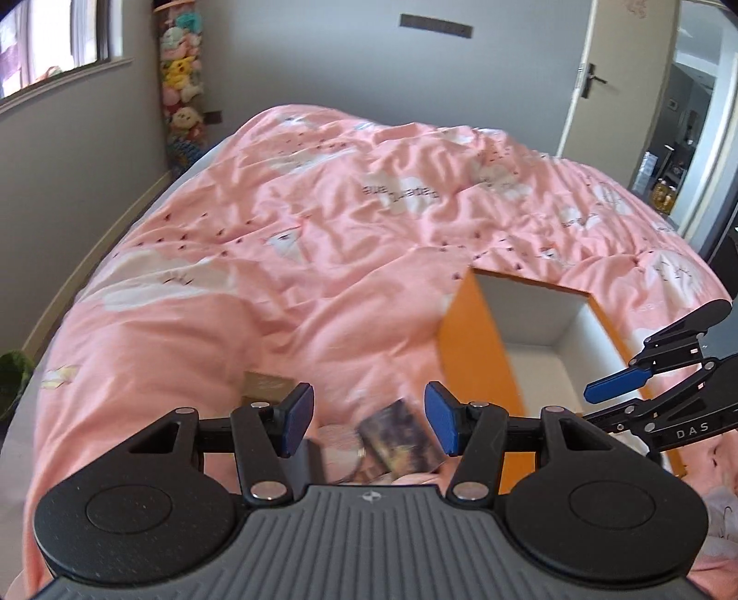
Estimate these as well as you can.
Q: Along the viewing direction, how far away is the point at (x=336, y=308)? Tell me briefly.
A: Depth: 0.443 m.
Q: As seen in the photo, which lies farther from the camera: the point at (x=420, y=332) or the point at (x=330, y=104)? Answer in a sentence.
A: My answer is the point at (x=330, y=104).
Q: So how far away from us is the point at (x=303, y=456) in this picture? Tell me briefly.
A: Maybe 0.273 m.
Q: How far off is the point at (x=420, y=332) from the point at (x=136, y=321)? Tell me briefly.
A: Around 0.352 m, point to point.
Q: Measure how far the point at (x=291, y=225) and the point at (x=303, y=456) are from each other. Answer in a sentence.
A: That's roughly 0.440 m.
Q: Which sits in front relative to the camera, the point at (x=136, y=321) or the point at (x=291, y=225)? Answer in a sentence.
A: The point at (x=136, y=321) is closer to the camera.
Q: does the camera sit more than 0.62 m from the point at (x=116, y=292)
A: Nope
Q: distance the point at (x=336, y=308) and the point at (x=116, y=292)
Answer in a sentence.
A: My estimate is 0.298 m.
